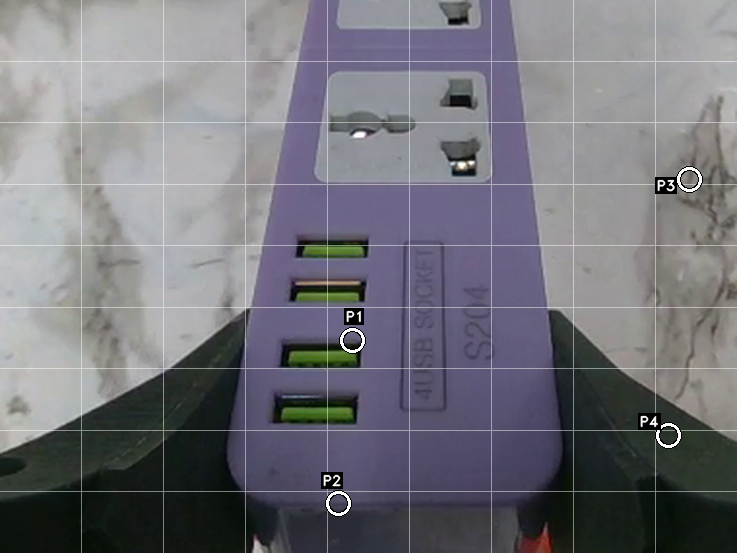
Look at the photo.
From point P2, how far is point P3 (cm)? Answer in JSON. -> {"value_cm": 19.6}
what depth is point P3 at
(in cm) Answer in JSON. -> {"value_cm": 25.1}
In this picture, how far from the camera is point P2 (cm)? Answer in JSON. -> {"value_cm": 10.5}
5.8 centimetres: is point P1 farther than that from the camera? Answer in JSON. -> {"value": true}
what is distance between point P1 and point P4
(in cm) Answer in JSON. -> {"value_cm": 5.2}
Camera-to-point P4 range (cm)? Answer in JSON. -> {"value_cm": 8.4}
